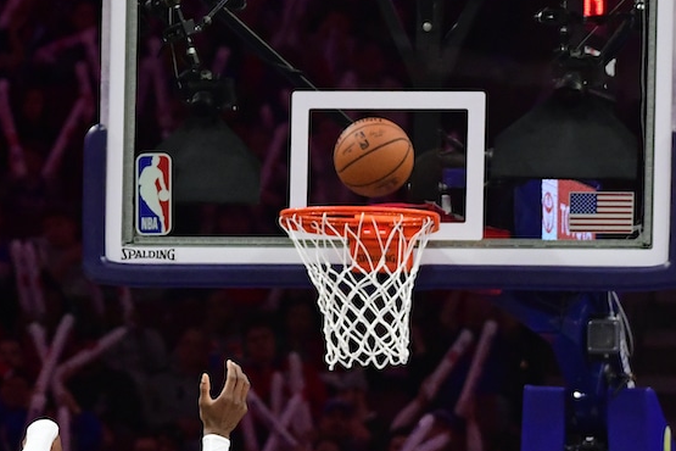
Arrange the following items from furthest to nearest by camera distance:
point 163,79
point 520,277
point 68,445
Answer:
point 163,79 → point 68,445 → point 520,277

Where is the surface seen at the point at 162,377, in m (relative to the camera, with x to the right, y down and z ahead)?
(-1.08, 0.93, 27.29)

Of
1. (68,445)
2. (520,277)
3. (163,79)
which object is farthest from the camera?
(163,79)

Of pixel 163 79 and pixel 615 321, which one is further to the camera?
pixel 163 79

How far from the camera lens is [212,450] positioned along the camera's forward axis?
12.7 meters

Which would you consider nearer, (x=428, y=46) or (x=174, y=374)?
(x=428, y=46)

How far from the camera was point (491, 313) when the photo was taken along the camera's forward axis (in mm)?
27404

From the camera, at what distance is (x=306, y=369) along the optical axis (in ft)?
88.9

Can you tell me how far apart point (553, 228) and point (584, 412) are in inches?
45.0

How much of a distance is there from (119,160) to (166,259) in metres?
0.40

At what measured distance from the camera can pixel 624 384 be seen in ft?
56.8

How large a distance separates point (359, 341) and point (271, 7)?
16287 mm

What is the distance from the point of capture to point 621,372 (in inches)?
675

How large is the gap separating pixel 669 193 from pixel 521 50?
16.2 metres

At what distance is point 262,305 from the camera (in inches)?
1111

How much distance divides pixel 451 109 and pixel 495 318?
11201 millimetres

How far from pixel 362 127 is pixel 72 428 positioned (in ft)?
33.1

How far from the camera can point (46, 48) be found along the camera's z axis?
101 feet

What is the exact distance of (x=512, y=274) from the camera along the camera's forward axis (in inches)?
627

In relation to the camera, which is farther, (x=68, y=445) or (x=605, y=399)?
(x=68, y=445)

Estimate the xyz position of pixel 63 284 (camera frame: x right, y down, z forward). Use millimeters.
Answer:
(-1726, 372, 28038)

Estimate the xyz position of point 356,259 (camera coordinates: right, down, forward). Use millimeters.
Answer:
(65, 120, 15902)

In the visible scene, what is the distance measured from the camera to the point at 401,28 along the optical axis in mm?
16678
